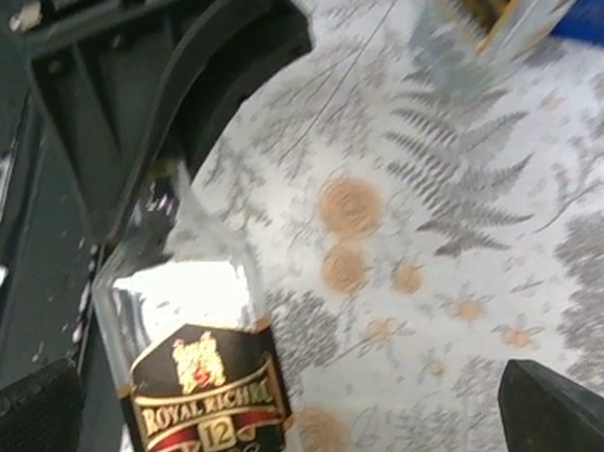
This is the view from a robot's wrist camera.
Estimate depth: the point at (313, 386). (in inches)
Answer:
Approximately 17.0 inches.
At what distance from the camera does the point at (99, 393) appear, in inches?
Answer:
Approximately 16.5 inches.
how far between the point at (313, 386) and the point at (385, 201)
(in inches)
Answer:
Approximately 5.0 inches.
